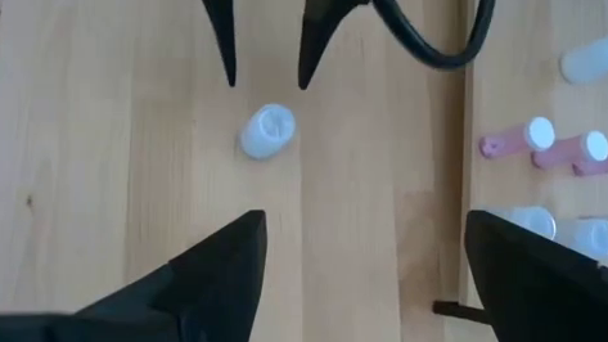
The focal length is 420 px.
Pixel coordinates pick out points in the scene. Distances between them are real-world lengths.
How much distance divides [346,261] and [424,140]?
147 mm

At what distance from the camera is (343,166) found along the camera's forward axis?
388mm

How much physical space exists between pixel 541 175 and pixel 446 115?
110mm

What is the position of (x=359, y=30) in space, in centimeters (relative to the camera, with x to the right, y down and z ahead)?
(5.6, -14.1, 41.4)

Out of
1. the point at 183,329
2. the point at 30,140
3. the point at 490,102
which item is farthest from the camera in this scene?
the point at 490,102

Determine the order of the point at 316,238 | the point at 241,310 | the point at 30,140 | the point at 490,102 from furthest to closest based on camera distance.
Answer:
the point at 490,102
the point at 316,238
the point at 30,140
the point at 241,310

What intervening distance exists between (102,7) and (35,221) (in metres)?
0.18

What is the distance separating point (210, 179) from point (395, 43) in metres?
0.23

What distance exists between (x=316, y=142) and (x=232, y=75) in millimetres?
116

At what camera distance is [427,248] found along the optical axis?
0.40m

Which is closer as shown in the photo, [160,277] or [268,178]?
[160,277]

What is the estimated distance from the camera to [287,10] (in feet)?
1.29

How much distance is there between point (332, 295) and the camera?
367 mm

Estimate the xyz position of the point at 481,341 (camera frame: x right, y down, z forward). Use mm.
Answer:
(175, 168, 405)

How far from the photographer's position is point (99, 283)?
1.034 feet

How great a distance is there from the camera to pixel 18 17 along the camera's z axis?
324 millimetres

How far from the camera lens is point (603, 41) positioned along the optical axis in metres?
0.39

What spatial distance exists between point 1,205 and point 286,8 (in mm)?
281

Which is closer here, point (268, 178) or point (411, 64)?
point (268, 178)

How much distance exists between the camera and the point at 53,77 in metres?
0.33

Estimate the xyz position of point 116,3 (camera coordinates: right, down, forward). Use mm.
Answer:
(-155, -139, 347)

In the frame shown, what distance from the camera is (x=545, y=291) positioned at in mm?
71

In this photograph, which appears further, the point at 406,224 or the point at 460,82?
the point at 460,82
